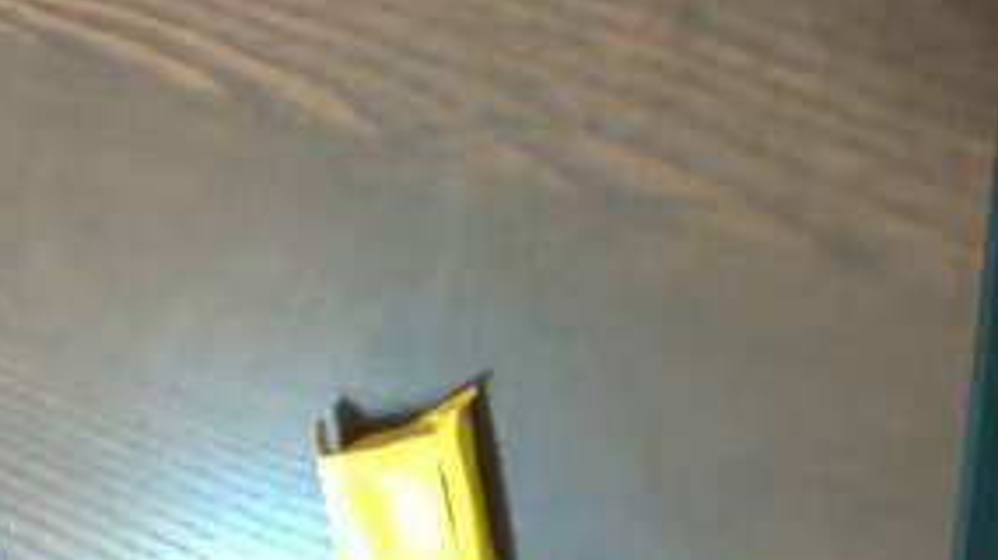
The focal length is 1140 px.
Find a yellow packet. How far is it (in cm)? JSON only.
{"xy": [404, 498], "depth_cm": 36.5}
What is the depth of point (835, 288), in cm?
38.7
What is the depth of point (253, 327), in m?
0.41
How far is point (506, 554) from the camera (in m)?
0.39
